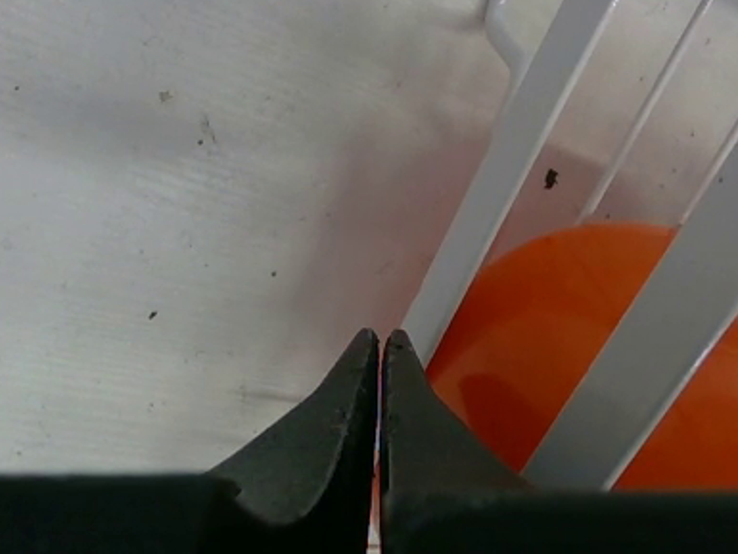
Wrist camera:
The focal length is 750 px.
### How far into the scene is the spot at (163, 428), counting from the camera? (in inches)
8.8in.

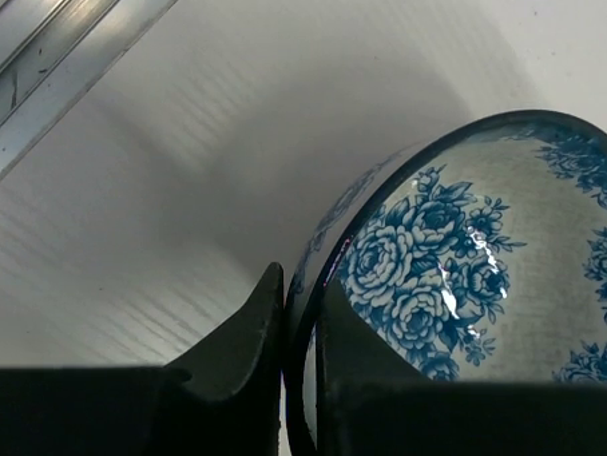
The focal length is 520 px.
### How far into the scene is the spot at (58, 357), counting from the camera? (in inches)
6.1in.

